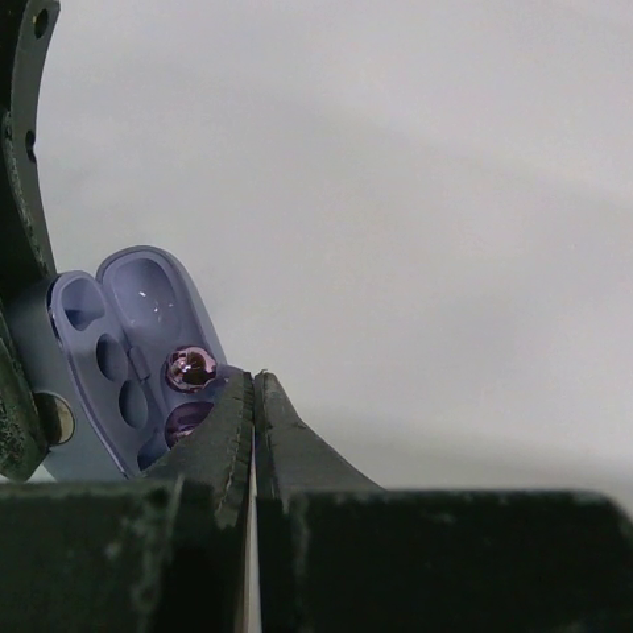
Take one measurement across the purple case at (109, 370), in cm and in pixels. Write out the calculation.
Actual size ≈ 4.7 cm
Edges: (48, 394), (214, 329)
Size in the image = √((214 − 48)² + (394 − 329)²) = 178 px
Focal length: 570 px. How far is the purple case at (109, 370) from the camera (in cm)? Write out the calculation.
Depth = focal length × actual size ÷ size in the image = 570 × 4.7 ÷ 178 = 15.1 cm
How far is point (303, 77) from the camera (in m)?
0.567
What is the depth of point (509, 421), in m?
0.523
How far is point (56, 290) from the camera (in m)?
0.137
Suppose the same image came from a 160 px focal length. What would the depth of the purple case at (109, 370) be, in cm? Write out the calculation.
Depth = focal length × actual size ÷ size in the image = 160 × 4.7 ÷ 178 = 4.2 cm
